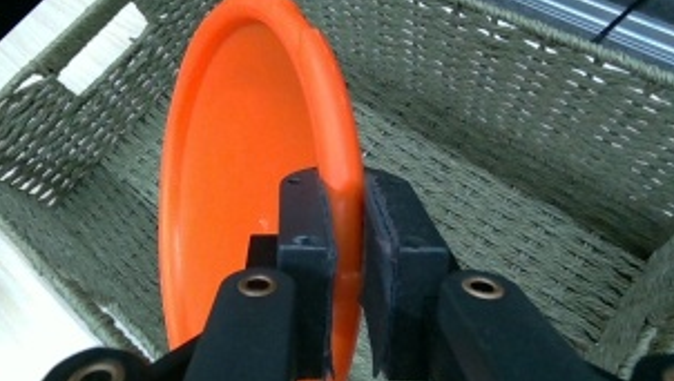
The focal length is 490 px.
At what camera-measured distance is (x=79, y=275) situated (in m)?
0.28

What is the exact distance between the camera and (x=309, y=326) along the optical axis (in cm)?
7.8

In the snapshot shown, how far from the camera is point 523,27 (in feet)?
0.85

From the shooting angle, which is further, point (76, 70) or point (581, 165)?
point (76, 70)

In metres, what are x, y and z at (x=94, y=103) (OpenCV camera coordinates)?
(-0.189, -0.068, 0.360)

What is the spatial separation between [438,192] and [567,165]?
84 millimetres

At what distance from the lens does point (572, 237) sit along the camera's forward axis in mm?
326

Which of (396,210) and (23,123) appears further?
(23,123)

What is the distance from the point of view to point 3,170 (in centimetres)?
32.9

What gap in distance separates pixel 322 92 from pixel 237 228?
0.12 metres

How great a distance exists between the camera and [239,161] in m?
0.20

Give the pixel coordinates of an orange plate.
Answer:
(251, 206)

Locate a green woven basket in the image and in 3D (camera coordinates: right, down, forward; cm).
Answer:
(534, 94), at (11.6, -5.7, 29.6)

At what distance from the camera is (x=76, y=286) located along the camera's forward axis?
0.25 metres

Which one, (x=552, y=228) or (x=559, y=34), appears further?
(x=552, y=228)

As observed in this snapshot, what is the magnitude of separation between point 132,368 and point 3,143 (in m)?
0.34

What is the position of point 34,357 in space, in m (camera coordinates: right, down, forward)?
(-0.230, 0.128, 0.352)

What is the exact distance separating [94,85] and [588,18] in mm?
1273

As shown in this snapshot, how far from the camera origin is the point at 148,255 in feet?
1.19
